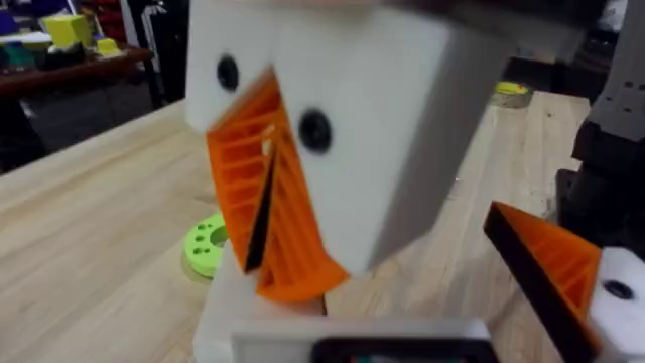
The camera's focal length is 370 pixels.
Taking depth into account, pixel (25, 106) and pixel (564, 292) are 3855 mm apart.
The depth of the empty holder at (224, 315) is 111 mm.
Along the camera's viewing axis, pixel (607, 141) is 375 mm out.
Of pixel (458, 93) and pixel (564, 292), the shallower in depth is pixel (458, 93).
From pixel (83, 327) to the empty holder at (224, 315) it is 285 mm.
The distance from the camera to pixel (83, 327) is 319 mm.
The range from the camera to pixel (330, 42) is 89 mm.
Relative to the camera, pixel (46, 19) sits at a depth of 1381 mm.
